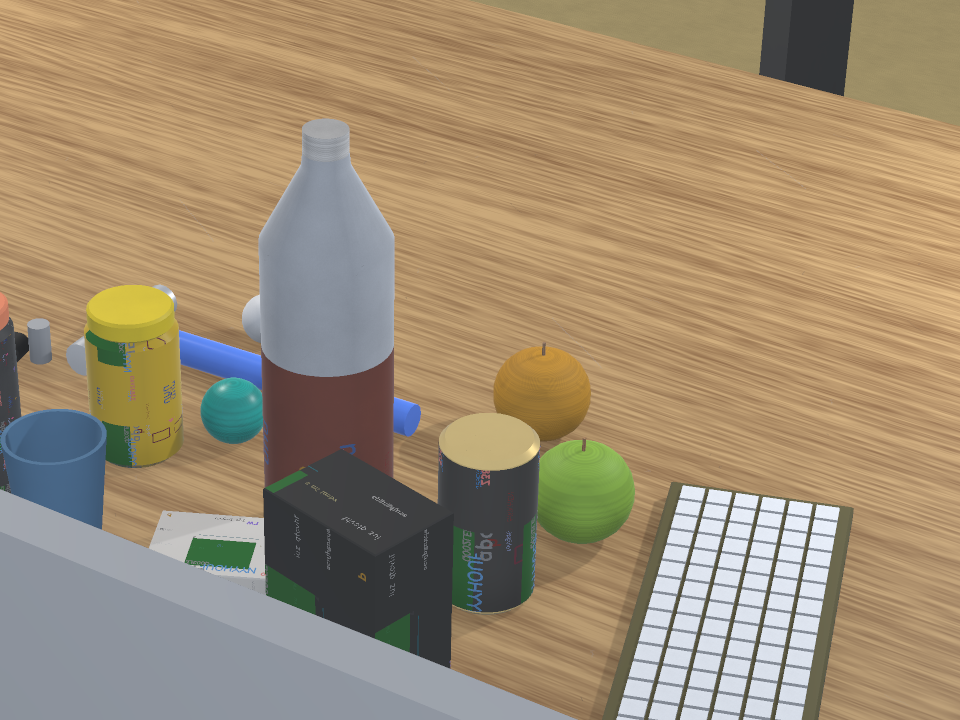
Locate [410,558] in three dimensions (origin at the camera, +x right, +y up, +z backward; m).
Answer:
(-0.040, -0.115, -1.416)

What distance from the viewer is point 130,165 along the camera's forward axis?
2187mm

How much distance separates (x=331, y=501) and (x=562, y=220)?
0.726m

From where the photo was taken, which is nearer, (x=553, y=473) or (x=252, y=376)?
(x=553, y=473)

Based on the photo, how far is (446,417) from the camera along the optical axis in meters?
1.833

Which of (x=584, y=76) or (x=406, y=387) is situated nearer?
(x=406, y=387)

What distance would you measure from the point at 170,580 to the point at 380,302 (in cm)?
76.2

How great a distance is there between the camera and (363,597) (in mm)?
1413

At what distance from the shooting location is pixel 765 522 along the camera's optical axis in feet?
5.553

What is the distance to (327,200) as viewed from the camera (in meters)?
1.538

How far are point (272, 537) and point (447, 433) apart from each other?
0.174 m

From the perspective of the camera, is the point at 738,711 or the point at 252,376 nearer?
the point at 738,711

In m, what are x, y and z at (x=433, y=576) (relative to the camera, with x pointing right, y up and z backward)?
(-0.027, -0.128, -1.439)

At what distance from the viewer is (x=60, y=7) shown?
249.6 cm

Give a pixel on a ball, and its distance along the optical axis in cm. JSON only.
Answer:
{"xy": [232, 410], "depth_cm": 176.4}

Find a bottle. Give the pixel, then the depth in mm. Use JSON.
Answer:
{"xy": [326, 314], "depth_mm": 1556}

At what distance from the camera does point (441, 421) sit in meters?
1.828

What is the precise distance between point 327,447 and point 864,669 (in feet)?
1.241

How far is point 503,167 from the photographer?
7.221ft
